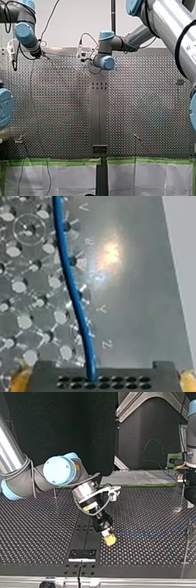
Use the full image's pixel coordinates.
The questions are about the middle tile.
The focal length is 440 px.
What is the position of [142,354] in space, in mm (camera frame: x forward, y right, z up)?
(248, 25, -34)

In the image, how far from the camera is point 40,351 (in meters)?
0.234

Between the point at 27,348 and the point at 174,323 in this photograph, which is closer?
the point at 27,348

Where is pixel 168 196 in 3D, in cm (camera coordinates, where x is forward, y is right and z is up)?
(28.0, 4.4, 6.0)

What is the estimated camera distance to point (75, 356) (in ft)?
0.779

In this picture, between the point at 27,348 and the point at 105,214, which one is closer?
the point at 27,348

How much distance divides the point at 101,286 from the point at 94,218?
40 millimetres

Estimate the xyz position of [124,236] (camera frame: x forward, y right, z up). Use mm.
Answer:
(260, 16, 34)

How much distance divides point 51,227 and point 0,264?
0.036 metres

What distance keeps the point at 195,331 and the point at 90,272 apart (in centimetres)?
7.3

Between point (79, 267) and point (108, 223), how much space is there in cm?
3.2

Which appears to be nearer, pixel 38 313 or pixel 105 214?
pixel 38 313

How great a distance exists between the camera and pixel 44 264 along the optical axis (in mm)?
245

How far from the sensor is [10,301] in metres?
0.236

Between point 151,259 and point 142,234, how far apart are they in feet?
0.051

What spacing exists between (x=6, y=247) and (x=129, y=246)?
70mm

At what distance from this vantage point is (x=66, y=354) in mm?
237

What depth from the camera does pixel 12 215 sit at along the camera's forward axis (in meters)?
0.252

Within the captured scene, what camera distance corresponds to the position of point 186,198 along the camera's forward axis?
283 millimetres

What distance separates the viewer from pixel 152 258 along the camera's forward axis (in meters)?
0.262

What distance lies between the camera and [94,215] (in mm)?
258
